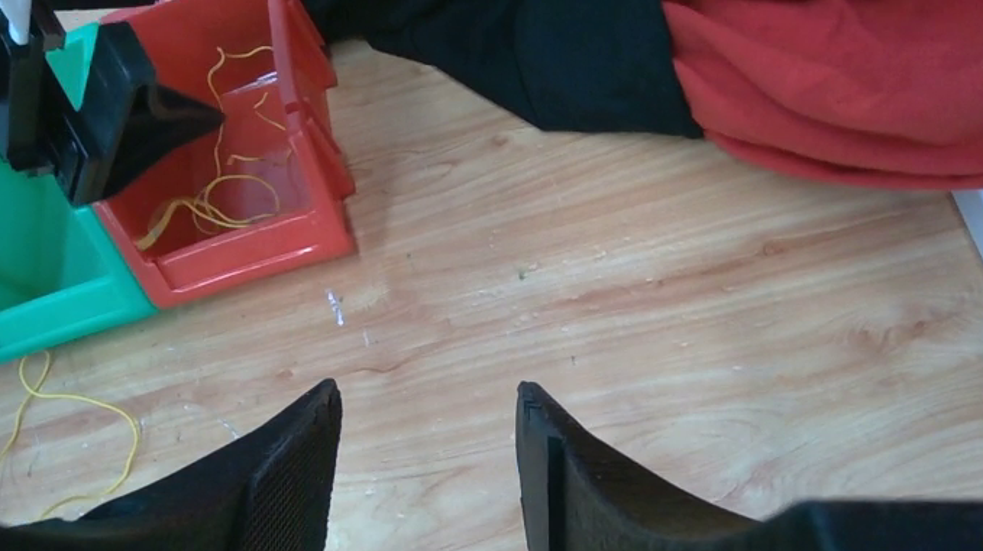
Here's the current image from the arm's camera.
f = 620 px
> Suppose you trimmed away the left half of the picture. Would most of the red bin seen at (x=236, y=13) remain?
No.
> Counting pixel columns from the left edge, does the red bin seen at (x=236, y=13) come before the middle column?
Yes.
